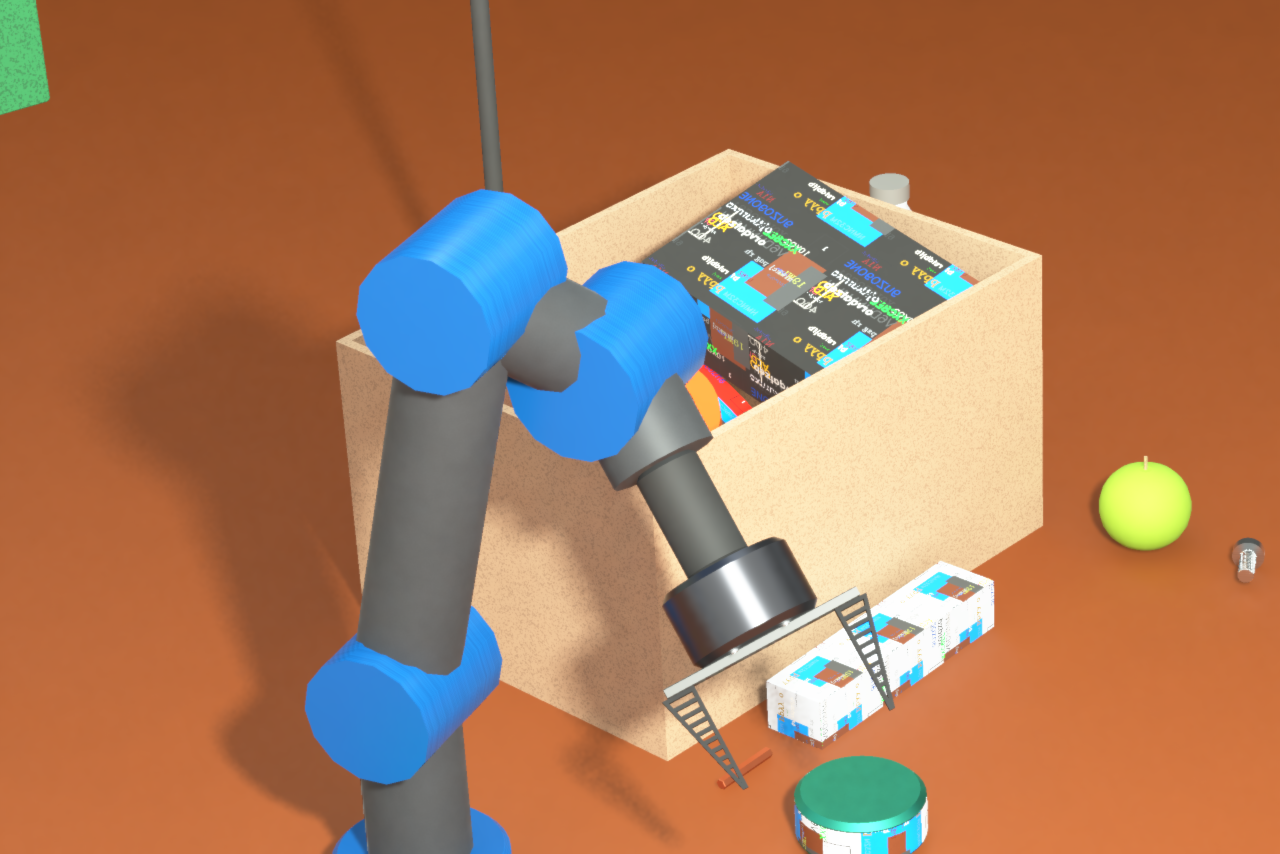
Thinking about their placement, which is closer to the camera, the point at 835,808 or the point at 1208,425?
the point at 835,808

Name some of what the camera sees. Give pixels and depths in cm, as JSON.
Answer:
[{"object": "box", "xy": [908, 647], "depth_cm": 257.3}]

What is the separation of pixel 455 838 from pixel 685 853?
161 millimetres

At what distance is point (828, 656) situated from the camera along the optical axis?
2557 mm

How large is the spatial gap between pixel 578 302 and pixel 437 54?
146.6 centimetres

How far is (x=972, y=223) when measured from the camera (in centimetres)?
322.6

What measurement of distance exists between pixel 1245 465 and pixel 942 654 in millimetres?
356

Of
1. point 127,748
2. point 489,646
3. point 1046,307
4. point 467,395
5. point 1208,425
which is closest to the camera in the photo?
point 467,395

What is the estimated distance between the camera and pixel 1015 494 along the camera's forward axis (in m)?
2.734

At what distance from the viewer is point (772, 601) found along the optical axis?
2179 millimetres

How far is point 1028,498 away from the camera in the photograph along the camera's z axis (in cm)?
274.8

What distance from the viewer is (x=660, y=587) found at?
2464 millimetres

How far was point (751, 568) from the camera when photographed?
7.157 feet

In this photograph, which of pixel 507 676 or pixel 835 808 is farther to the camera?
pixel 507 676

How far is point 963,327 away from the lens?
262.4 centimetres

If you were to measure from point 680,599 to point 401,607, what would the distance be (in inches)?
7.05

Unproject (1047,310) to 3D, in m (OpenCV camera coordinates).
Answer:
(0.331, -0.095, 3.076)

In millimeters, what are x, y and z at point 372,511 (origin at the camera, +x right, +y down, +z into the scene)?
(-188, 59, 2656)
